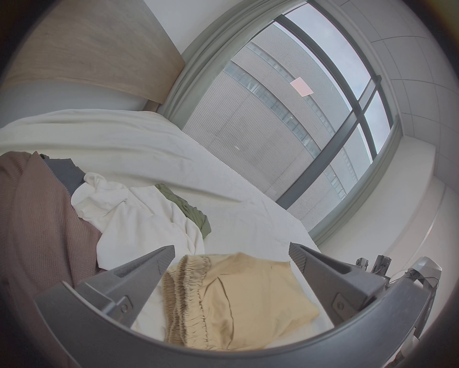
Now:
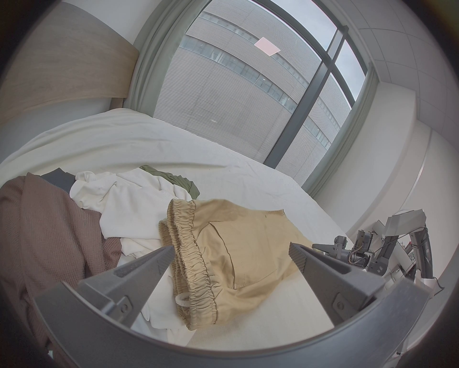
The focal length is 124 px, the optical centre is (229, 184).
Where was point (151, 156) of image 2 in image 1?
[170, 174]
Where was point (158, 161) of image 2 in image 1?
[176, 182]
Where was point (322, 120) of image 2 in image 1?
[341, 169]
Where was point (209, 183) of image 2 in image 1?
[221, 219]
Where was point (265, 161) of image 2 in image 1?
[278, 200]
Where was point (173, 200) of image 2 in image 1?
[187, 257]
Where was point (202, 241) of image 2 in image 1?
[207, 301]
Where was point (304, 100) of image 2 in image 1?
[329, 148]
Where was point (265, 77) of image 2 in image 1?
[296, 117]
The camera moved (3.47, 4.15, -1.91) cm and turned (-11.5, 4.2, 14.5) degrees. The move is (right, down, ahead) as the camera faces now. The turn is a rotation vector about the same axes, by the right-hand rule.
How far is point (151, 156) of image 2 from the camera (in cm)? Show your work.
Same point in image 1: (170, 174)
Lens distortion: too large to triangulate
Depth ~ 37.0 cm
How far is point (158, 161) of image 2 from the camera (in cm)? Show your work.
Same point in image 1: (176, 182)
Lens distortion: too large to triangulate
Depth ~ 36.4 cm
